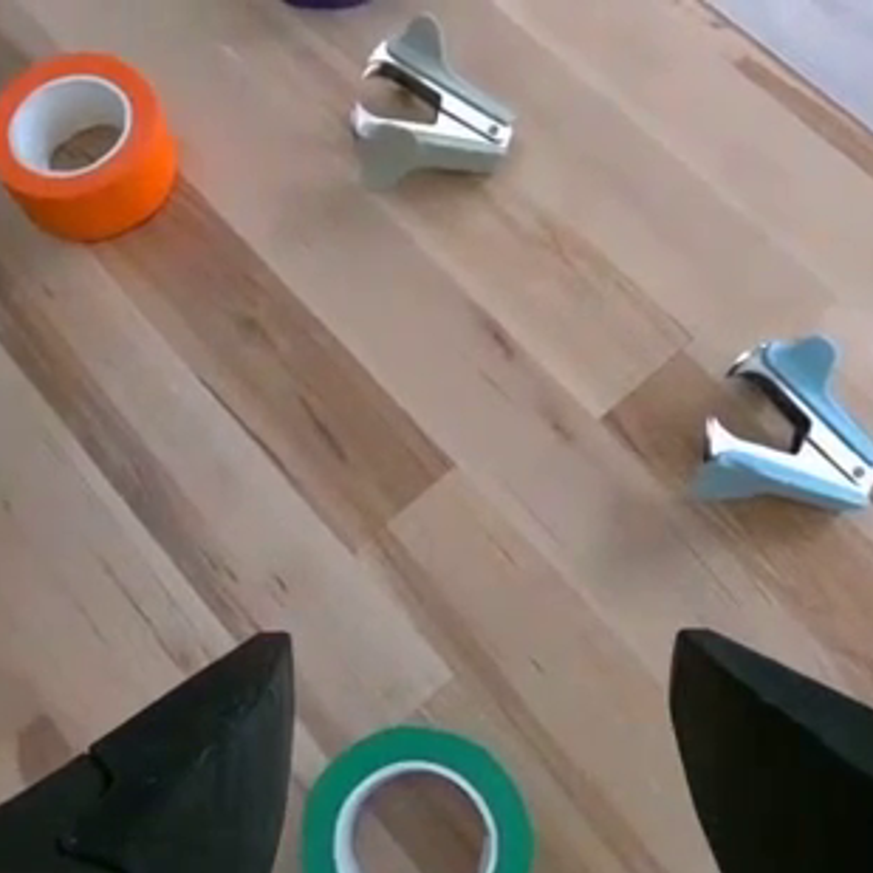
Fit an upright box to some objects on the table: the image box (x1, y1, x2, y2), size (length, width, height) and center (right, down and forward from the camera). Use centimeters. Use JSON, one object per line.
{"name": "gray staple remover", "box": [350, 14, 514, 189], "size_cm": [5.4, 5.1, 2.7], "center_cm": [-0.2, -11.5, 33.1]}

